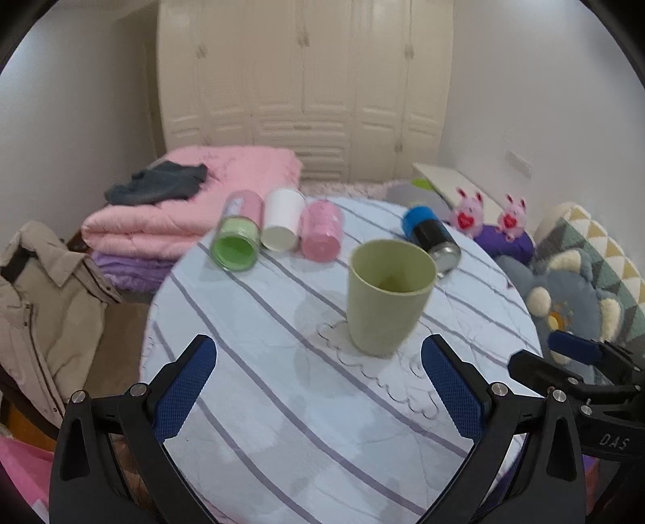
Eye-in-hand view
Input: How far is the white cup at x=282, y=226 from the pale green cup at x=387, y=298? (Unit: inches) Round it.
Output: 8
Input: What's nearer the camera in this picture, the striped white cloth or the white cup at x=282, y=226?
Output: striped white cloth
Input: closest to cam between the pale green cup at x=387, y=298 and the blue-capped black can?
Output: pale green cup
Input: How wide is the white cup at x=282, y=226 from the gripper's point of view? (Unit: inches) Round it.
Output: 2
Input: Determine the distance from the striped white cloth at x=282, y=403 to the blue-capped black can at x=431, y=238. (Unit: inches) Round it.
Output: 11
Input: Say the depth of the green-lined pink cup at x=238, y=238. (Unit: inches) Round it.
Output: 13
